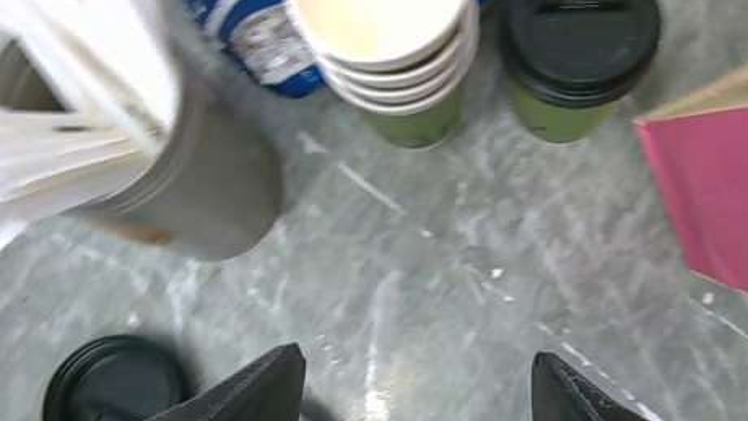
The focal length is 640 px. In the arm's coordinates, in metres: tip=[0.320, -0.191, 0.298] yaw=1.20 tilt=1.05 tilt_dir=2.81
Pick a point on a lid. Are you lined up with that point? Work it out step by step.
Lid: pixel (581, 26)
Where the gripper would land, going straight down: (463, 385)
Gap right in the image: about 0.066 m
Gap up in the image: about 0.183 m
Image right, in the arm's axes = (cos(yaw), sin(yaw)) = (cos(1.20), sin(1.20)) = (0.362, 0.932)
Image up, in the arm's axes = (-sin(yaw), cos(yaw)) = (-0.932, 0.362)
Move = gap right * image right + gap up * image up = 0.066 * (0.362, 0.932) + 0.183 * (-0.932, 0.362) = (-0.147, 0.128) m
Goal = tip + move = (0.320, -0.191) + (-0.147, 0.128) = (0.173, -0.063) m
Length of the move = sqrt((-0.147)^2 + 0.128^2) = 0.195 m
Lined up (within 0.02 m)? 0.195 >= 0.02, so no
